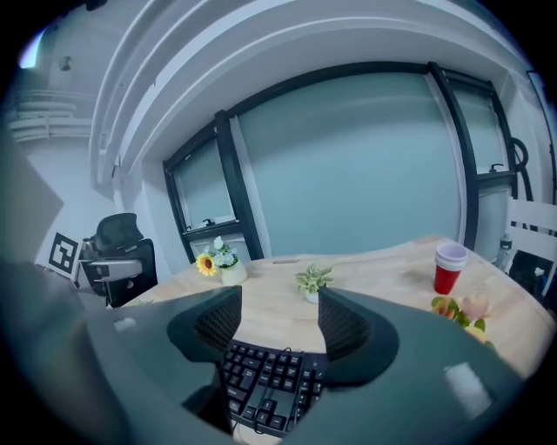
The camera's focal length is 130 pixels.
Question: what depth is point (204,225) at
[centimeters]
Answer: Relative to the camera, point (204,225) sits at a depth of 118.2 cm.

Question: what depth is point (246,209) at
[centimeters]
Answer: Relative to the camera, point (246,209) sits at a depth of 91.7 cm.

Question: what depth is point (325,125) at
[centimeters]
Answer: Relative to the camera, point (325,125) sits at a depth of 67.4 cm.

